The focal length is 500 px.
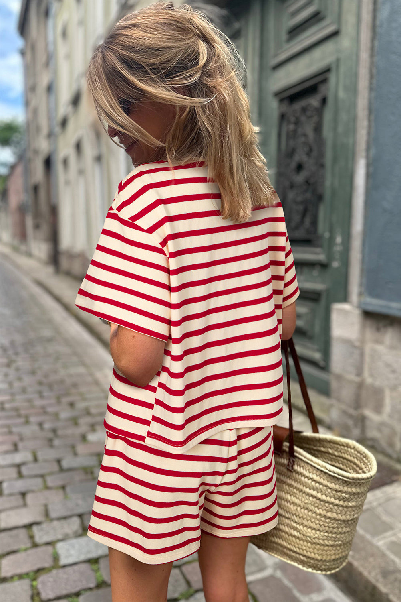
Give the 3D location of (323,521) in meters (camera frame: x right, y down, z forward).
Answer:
(0.35, 0.62, 1.40)

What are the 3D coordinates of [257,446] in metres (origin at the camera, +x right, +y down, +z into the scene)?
(0.15, 0.37, 1.27)

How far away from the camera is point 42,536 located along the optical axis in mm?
2529

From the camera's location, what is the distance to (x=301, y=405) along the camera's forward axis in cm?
416

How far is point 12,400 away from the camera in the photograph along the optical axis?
4512 millimetres

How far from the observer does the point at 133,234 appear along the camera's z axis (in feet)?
3.43

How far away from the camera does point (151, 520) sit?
116cm

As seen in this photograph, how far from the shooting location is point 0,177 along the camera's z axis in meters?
48.5

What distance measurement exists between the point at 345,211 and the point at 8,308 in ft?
25.3

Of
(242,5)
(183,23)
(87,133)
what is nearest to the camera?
(183,23)

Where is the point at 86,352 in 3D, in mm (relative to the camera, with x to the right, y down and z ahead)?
(-1453, 662, 6383)

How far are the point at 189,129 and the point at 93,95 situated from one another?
0.22 meters

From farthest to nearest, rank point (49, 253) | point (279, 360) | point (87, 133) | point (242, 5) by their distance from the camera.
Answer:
point (49, 253)
point (87, 133)
point (242, 5)
point (279, 360)

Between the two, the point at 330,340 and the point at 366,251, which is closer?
the point at 366,251

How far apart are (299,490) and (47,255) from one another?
21.5 m

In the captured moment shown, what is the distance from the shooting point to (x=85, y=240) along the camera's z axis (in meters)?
14.0

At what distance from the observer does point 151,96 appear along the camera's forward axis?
1.06 m

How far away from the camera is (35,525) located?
2.62 metres

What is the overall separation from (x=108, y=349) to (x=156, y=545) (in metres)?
5.49

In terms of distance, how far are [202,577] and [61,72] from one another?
1754cm

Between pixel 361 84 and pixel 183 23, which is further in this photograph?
pixel 361 84

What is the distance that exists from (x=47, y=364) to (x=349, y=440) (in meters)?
4.80

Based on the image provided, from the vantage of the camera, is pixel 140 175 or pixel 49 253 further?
pixel 49 253
